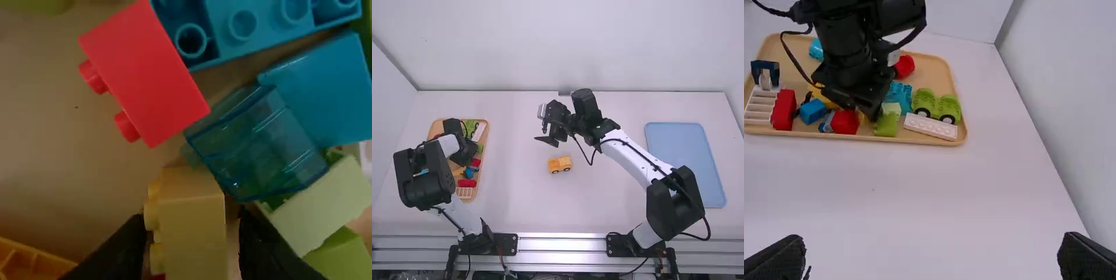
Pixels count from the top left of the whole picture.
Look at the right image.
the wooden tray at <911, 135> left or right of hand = left
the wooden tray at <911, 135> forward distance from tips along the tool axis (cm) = 36
